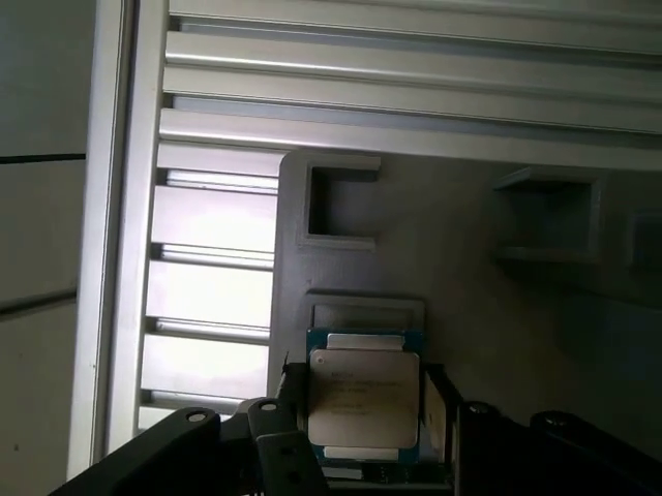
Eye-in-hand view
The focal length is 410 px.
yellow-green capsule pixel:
Not in the image.
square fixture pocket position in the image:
(341,207)
